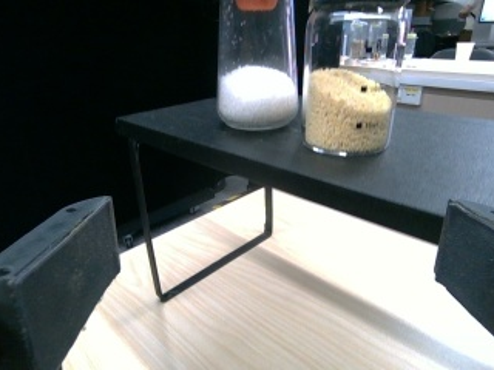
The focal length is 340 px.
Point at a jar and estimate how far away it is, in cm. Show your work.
Location: (257, 73)
Edge pixels: (218, 65), (295, 65)
Span in the image = 295 - 218 = 77 px
Actual span ≈ 5.9 cm
Distance from the camera = focal length × actual span / span in the image = 340 × 5.9 / 77 = 26.1 cm
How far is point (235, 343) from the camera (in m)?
0.345
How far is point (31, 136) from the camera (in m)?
0.861
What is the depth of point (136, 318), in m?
0.378
